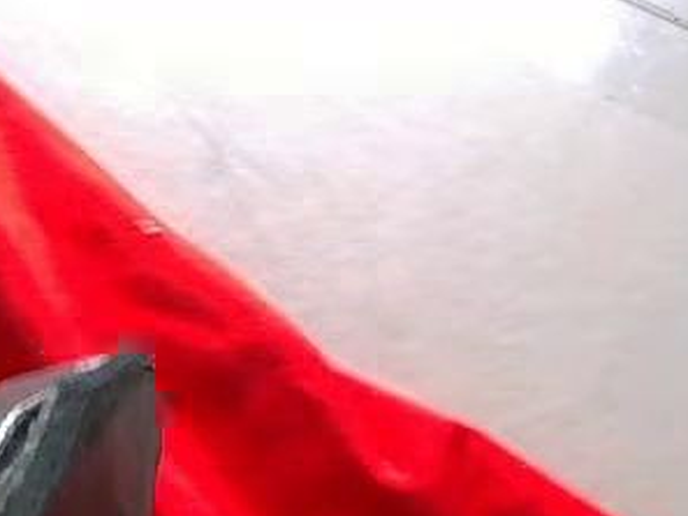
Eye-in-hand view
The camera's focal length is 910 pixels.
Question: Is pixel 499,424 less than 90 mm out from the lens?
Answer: nope

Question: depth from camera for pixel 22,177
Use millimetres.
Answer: 194 mm

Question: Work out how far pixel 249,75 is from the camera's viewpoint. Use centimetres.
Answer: 22.3 cm

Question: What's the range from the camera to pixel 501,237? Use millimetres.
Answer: 203 mm

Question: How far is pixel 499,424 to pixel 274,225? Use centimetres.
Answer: 6.6 cm

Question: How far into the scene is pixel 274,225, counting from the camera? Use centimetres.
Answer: 20.4 cm

